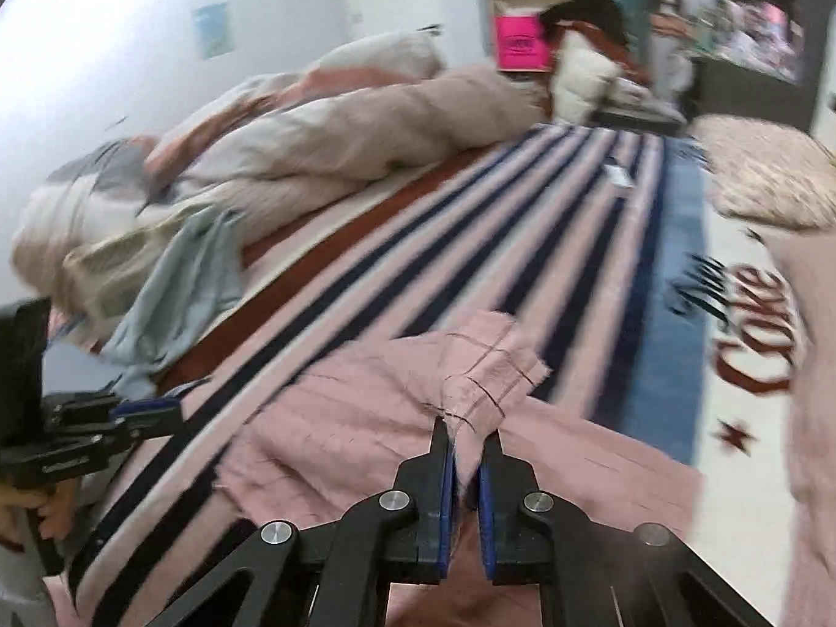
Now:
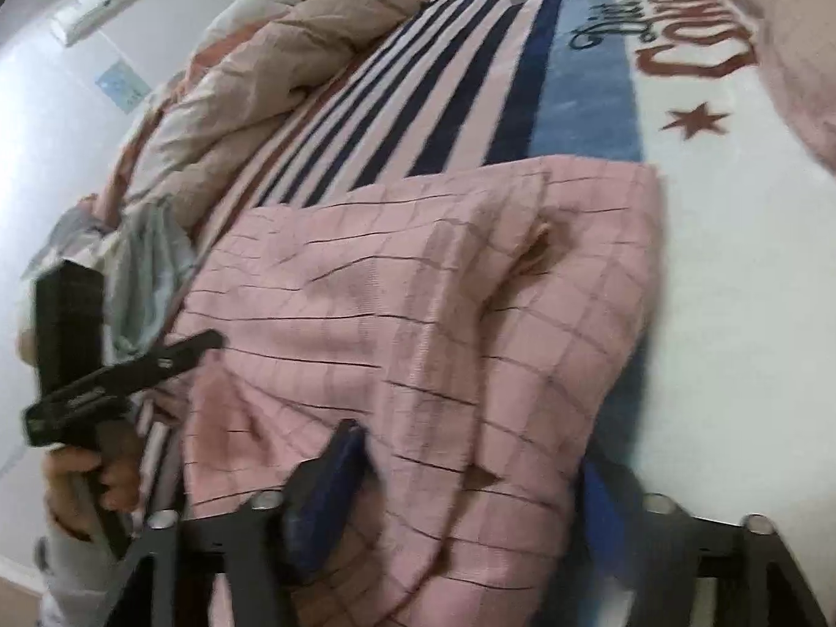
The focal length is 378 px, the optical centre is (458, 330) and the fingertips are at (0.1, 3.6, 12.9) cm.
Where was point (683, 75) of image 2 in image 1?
[737, 384]
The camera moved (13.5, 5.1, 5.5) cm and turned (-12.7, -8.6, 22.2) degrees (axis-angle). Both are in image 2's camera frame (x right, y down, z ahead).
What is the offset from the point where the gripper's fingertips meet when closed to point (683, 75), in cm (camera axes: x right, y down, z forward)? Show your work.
Same point in image 1: (737, 384)
Lens distortion: too large to triangulate
Estimated depth ≈ 16.5 cm
Right of the camera ≈ 14.2 cm
Down from the camera ≈ -16.2 cm
From the fingertips = (right, down, depth) - fingertips = (14.2, -16.2, 16.5) - (0.1, 3.6, 12.9) = (14.1, -19.8, 3.6) cm
Between the fingers? no
